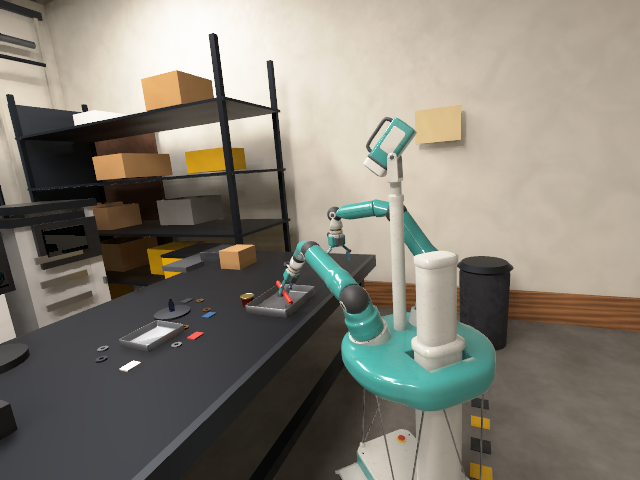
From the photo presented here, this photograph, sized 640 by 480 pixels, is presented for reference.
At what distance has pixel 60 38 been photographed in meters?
5.058

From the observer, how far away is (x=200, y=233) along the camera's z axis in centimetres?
326.9

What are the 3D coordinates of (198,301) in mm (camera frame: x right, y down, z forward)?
(-686, 347, 1941)

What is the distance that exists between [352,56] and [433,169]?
139.6cm

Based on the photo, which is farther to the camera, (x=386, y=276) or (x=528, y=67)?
(x=386, y=276)

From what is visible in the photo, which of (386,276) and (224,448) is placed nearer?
(224,448)

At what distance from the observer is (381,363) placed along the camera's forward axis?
1152 mm

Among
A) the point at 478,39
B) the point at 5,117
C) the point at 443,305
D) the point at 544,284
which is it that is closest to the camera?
the point at 443,305

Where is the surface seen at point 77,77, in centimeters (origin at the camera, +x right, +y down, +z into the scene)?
(-359.4, -240.8, 509.0)

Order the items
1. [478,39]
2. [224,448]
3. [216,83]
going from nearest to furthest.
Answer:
[224,448], [216,83], [478,39]

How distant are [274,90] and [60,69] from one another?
3978 mm

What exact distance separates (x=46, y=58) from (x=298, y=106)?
4.214m

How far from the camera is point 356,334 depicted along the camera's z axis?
1.272 m

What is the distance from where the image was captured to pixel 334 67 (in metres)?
3.543

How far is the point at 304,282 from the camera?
2.152 metres

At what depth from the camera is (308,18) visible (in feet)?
11.624

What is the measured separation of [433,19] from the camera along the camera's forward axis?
3.096 metres

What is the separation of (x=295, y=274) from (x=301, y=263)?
0.220 ft

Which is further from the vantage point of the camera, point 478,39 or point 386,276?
point 386,276

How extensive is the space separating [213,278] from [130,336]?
2.885 feet

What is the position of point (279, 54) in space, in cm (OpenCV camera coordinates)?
(-44.2, -202.6, 375.2)

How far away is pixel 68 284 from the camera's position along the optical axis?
3.275m

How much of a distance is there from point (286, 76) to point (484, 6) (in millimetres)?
1971
